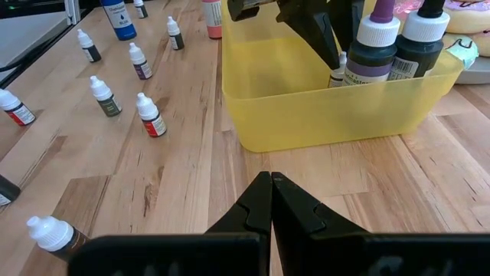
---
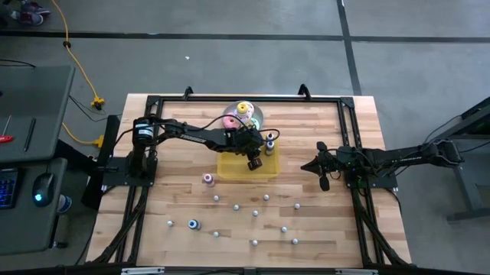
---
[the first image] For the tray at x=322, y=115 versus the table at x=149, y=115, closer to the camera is the tray.
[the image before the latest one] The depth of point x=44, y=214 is 8.1 inches.
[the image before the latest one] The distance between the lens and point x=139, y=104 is 9.3 inches.
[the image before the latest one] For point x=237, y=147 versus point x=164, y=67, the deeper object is point x=164, y=67.
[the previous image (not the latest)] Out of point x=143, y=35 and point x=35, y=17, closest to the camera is point x=143, y=35.
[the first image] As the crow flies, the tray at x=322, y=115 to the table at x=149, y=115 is 6.3 inches.
